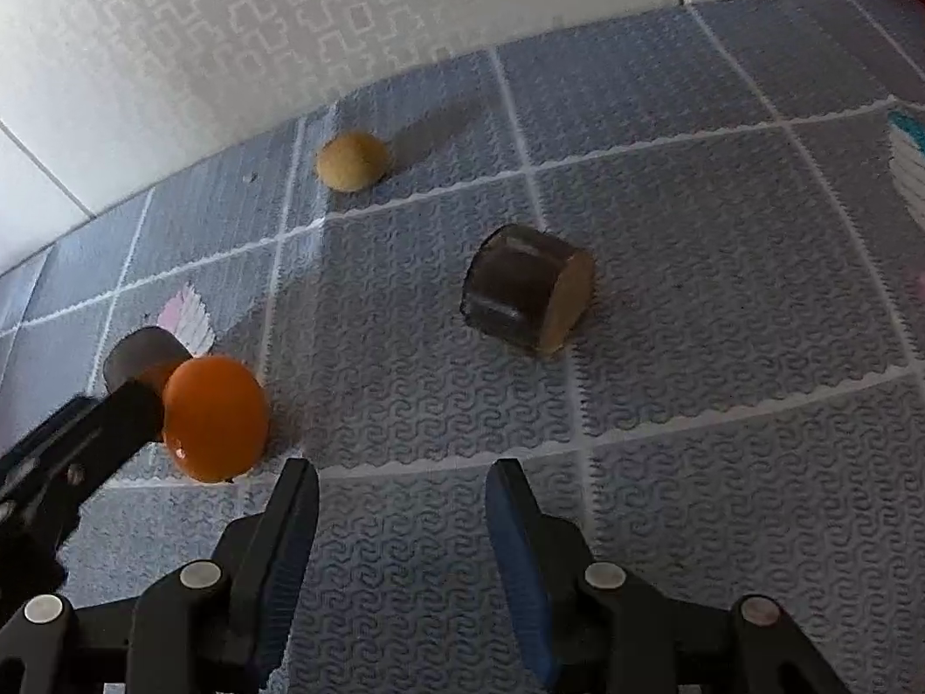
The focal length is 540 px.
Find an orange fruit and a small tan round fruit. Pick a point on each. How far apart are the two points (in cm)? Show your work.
Orange fruit: at (216, 404), depth ≈ 15.3 cm
Small tan round fruit: at (351, 163), depth ≈ 20.5 cm
Offset across the image ≈ 9.5 cm
Depth offset = 20.5 − 15.3 = 5.2 cm
Straight-line distance = √(offset across the image² + depth offset²) = √(9.5² + 5.2²) = 10.8 cm
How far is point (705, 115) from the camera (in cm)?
17.3
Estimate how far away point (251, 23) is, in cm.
23.2
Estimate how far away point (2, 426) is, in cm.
24.6
